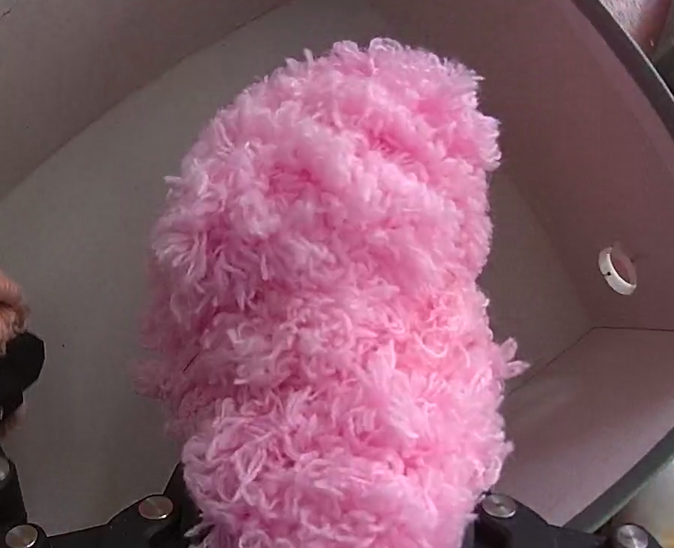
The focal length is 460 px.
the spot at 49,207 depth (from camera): 17.7 cm.
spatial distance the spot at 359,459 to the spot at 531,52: 12.2 cm.
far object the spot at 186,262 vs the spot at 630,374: The spot at 630,374.
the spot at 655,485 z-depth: 13.0 cm.
